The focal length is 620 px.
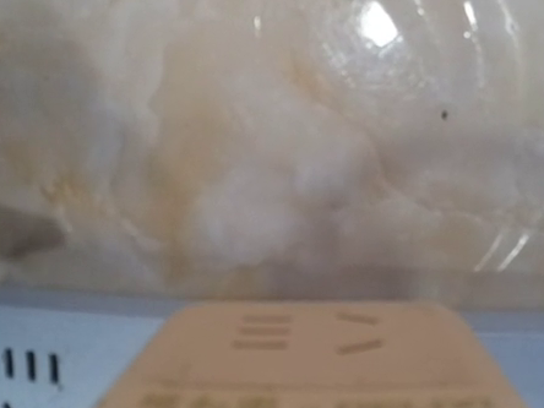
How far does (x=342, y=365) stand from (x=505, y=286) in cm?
9.1

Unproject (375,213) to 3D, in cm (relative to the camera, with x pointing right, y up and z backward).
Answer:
(2.7, -0.3, -16.0)

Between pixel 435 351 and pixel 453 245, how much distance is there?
0.250 feet

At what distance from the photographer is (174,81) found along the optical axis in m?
0.17

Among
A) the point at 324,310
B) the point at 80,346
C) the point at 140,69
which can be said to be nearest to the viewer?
the point at 324,310

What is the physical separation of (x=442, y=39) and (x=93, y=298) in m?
0.11

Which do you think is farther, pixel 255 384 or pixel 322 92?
pixel 322 92

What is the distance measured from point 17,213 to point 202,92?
0.213 ft

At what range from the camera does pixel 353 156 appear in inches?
6.28

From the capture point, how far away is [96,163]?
17.0 centimetres

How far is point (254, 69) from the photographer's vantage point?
0.16m

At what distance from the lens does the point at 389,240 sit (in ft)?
0.52

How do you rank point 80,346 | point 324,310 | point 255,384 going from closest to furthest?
point 255,384
point 324,310
point 80,346

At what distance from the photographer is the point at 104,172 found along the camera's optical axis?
16.9 centimetres

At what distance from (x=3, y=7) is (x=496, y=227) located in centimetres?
15.2

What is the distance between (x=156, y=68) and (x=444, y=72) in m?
0.08

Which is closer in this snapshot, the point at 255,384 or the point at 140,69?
the point at 255,384

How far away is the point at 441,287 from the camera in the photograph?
159mm

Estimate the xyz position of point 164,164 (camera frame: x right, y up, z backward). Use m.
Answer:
(-0.029, 0.010, -0.167)

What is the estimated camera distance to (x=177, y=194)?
167mm

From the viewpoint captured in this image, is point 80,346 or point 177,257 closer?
point 80,346

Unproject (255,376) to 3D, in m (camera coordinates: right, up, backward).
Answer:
(-0.002, -0.022, -0.078)

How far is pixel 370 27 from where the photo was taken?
156 mm
